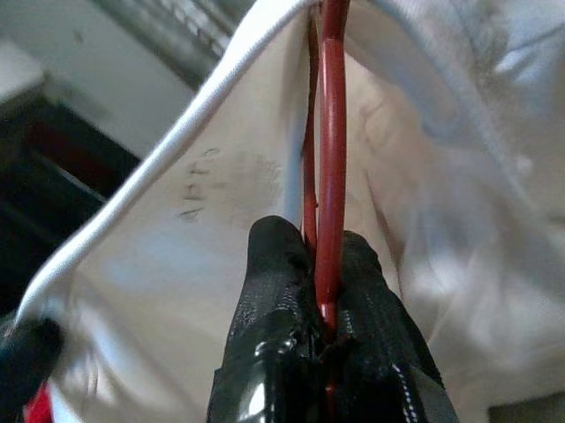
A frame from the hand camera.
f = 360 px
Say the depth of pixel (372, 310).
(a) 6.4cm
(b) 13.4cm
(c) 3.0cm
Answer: a
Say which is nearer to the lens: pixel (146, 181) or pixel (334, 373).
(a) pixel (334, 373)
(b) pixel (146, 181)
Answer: a
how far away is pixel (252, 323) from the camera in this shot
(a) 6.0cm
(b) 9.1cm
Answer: a
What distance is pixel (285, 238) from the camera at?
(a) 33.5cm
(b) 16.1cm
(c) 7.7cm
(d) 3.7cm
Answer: c
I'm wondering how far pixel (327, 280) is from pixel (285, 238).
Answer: 1.5cm
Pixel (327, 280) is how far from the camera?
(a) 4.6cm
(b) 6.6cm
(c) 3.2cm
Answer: b
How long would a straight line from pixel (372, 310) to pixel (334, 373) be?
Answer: 1.3cm
